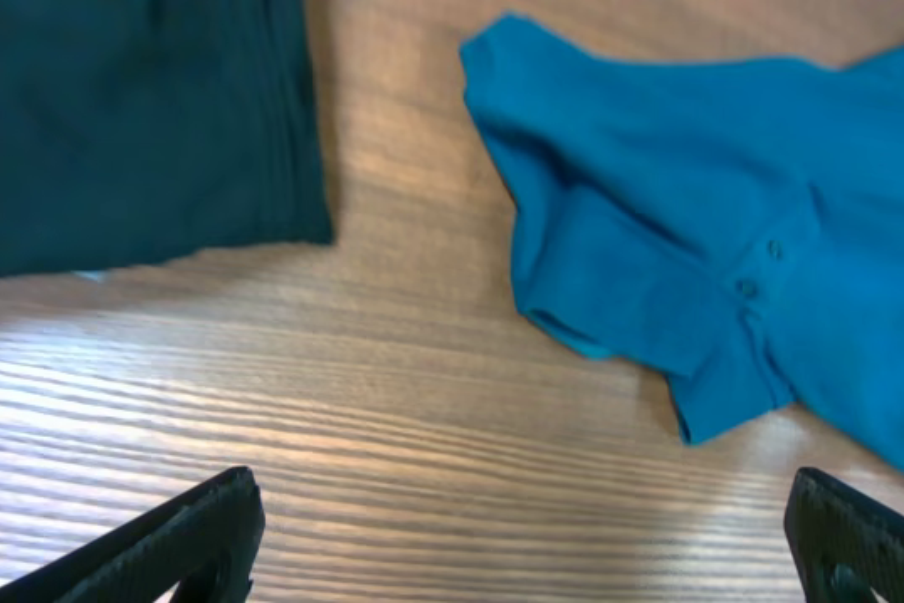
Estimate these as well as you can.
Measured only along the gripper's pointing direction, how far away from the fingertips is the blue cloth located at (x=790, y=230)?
0.307 m
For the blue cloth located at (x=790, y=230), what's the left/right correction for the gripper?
0.190 m right
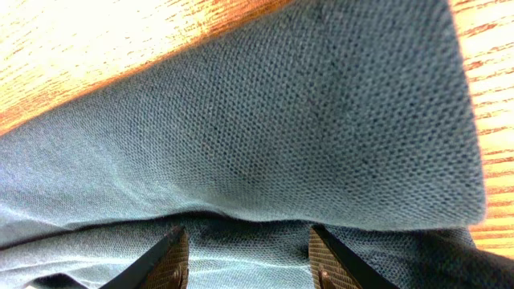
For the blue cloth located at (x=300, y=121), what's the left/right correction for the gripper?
0.013 m right
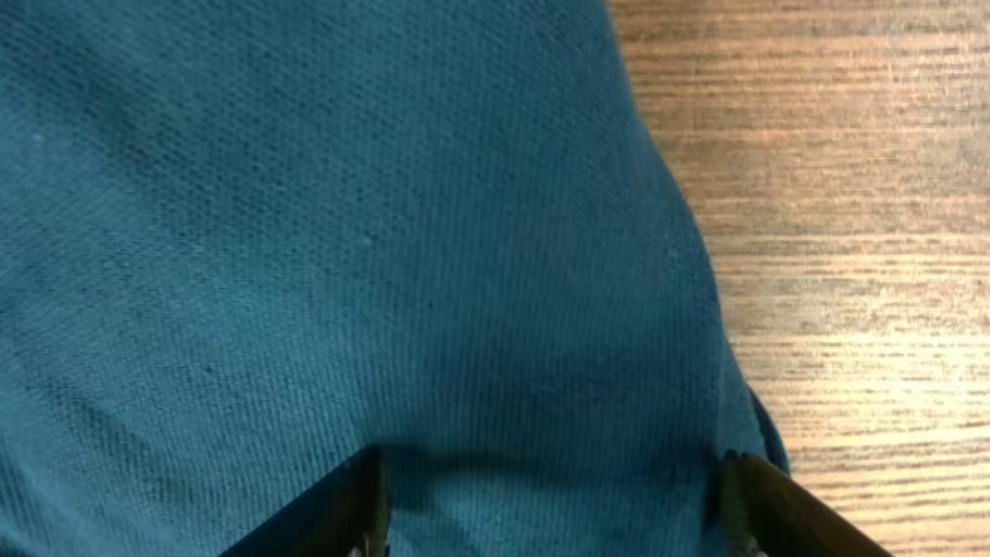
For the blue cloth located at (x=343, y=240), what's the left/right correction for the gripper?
0.039 m left
